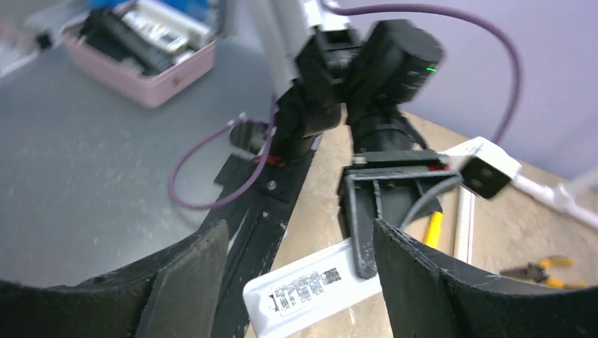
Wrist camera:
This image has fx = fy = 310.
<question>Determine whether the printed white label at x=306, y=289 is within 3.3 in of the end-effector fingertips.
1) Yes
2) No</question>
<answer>2</answer>
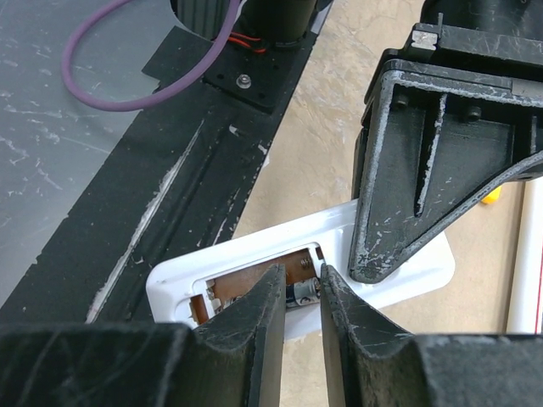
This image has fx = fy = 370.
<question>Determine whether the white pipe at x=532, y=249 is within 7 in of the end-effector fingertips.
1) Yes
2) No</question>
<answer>2</answer>
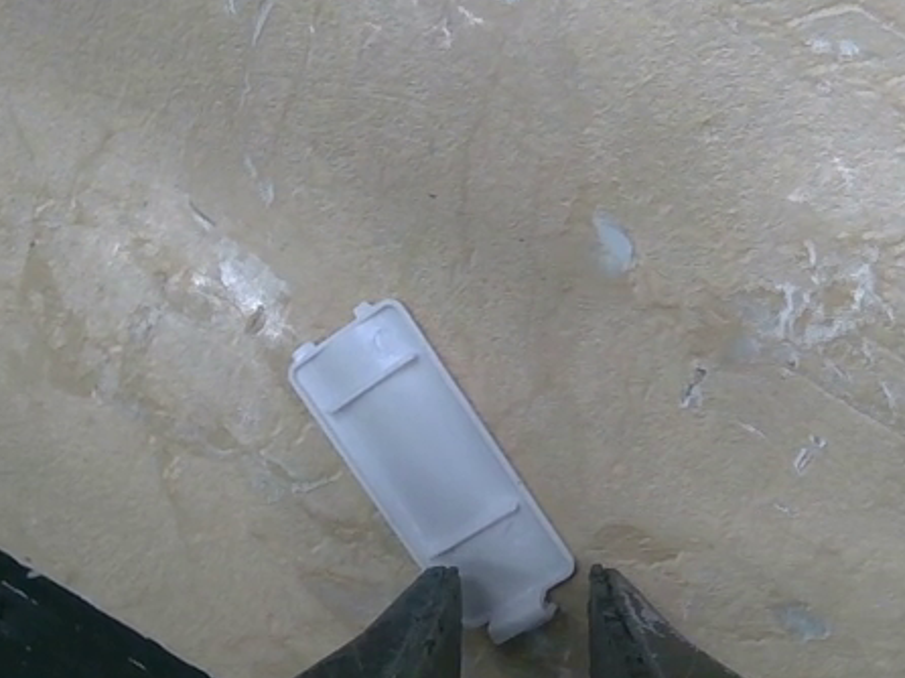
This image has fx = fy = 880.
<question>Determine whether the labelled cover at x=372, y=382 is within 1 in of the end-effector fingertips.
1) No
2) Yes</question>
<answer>1</answer>
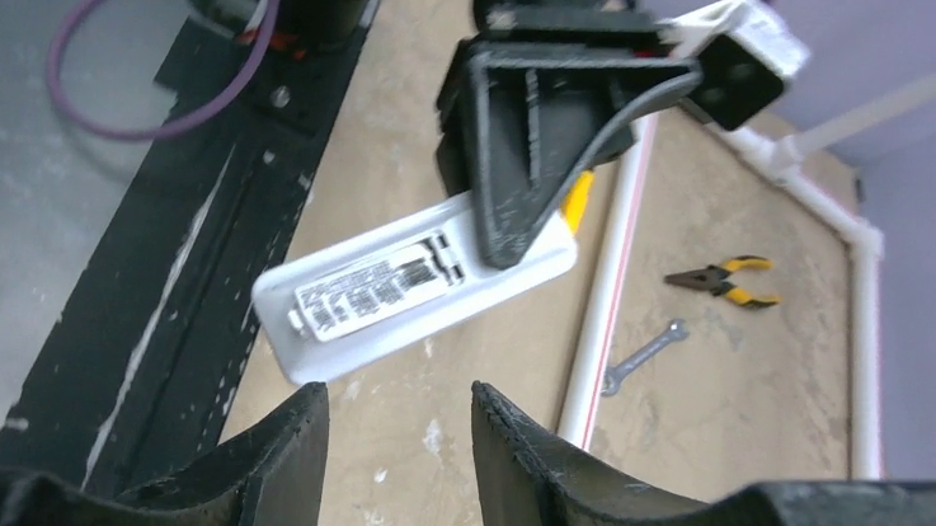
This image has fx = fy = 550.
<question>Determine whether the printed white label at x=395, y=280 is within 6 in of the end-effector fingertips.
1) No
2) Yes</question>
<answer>2</answer>
